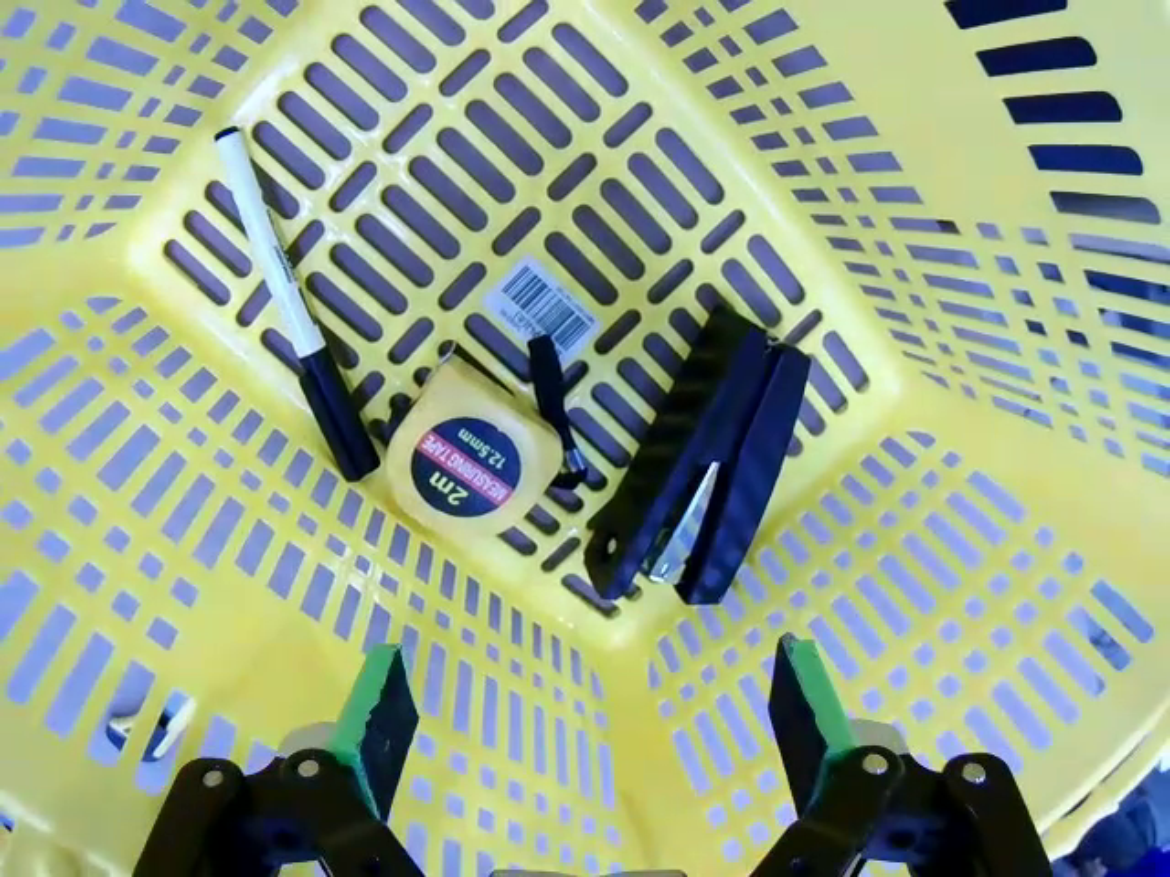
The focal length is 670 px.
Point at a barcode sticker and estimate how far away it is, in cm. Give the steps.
Location: (531, 302)
Edge pixels: (502, 278), (579, 348)
Apparent span = sqrt((579 - 502)**2 + (348 - 278)**2) = 104 px
Actual span ~ 3.9 cm
Distance = focal length * actual span / apparent span = 670 * 3.9 / 104 = 25.1 cm
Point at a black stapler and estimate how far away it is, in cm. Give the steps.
Location: (680, 521)
Edge pixels: (649, 574), (780, 344)
Apparent span = sqrt((780 - 649)**2 + (574 - 344)**2) = 265 px
Actual span ~ 10.4 cm
Distance = focal length * actual span / apparent span = 670 * 10.4 / 265 = 26.3 cm
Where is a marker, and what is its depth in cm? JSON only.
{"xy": [322, 384], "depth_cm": 22.6}
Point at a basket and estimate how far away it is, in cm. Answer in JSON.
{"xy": [920, 187], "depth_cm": 15.8}
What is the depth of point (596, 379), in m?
0.254
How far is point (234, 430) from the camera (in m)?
0.207
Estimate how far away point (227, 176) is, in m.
0.196
